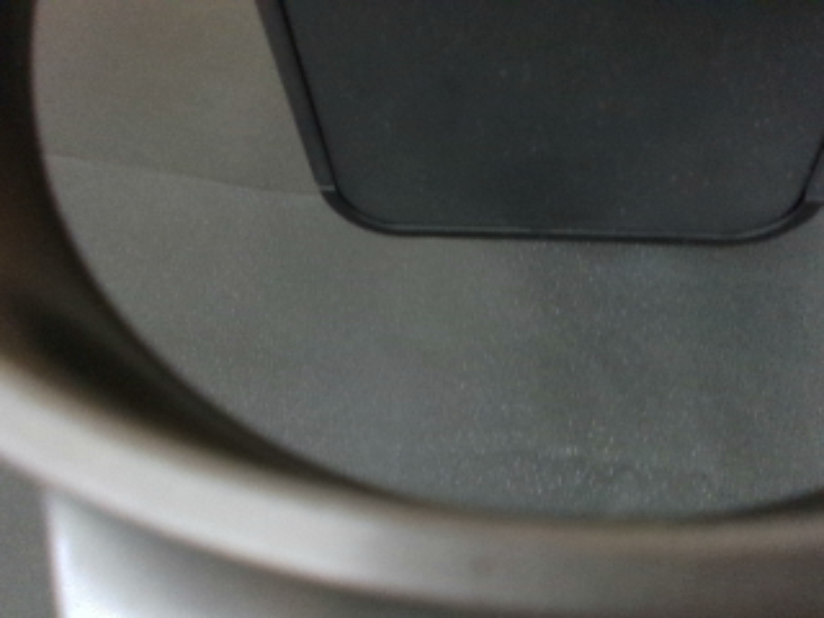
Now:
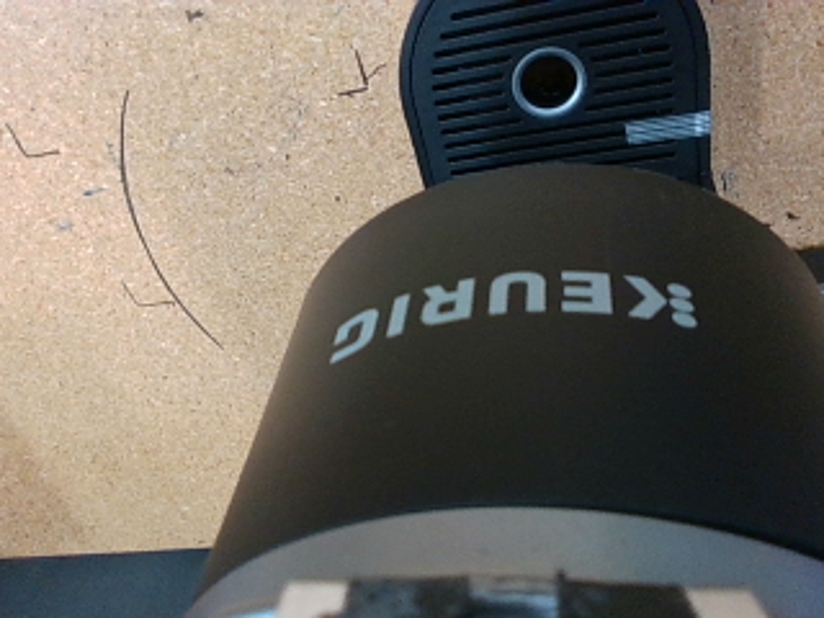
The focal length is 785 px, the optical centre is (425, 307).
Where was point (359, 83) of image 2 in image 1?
out of view
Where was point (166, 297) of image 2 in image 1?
out of view
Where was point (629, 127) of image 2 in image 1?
out of view
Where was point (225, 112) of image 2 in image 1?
out of view
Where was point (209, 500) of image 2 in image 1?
out of view
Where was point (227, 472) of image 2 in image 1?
out of view
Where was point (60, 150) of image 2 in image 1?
out of view
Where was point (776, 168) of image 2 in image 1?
out of view
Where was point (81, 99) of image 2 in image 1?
out of view
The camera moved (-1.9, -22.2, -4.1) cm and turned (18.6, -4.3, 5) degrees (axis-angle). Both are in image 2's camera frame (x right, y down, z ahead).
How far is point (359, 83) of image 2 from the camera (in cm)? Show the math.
Same point in image 1: out of view, so can't triangulate
Depth ≈ 34.9 cm
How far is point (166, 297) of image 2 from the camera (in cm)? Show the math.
Same point in image 1: out of view, so can't triangulate
Depth ≈ 44.5 cm
